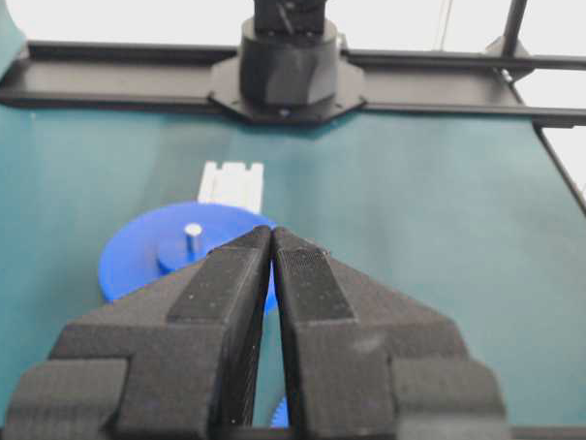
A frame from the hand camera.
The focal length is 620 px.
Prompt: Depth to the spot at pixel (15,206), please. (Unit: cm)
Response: The camera is 47.5 centimetres from the spot at pixel (15,206).

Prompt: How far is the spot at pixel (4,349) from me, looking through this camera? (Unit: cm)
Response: Somewhere near 8.8 centimetres.

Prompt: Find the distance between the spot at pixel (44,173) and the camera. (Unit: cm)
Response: I'd say 52.1 centimetres.

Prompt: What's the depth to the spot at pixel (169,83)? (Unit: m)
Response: The depth is 0.677 metres.

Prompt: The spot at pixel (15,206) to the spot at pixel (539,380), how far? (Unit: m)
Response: Just about 0.459 metres.

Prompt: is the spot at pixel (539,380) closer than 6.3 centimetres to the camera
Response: No

